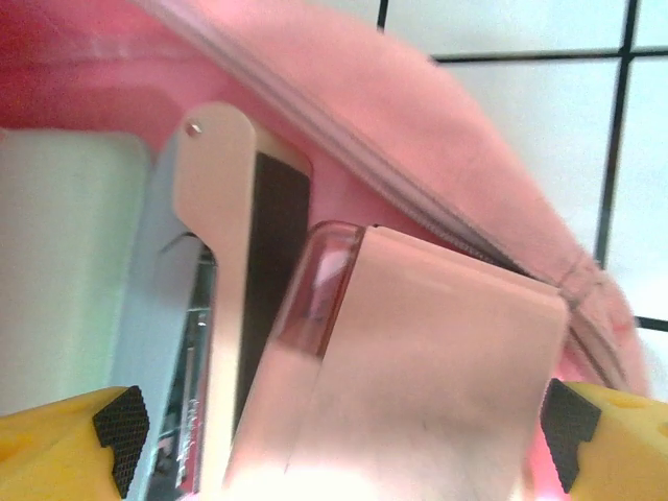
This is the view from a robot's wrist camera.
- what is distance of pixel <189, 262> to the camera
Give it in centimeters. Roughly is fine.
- 14 centimeters.
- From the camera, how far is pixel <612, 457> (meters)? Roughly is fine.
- 0.07 meters.
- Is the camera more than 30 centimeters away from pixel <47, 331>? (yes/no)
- No.
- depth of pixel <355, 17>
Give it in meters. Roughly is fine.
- 0.20 meters.
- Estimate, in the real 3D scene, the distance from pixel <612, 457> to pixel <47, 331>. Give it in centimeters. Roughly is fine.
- 17 centimeters.
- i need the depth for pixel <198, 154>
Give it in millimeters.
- 136 millimeters.
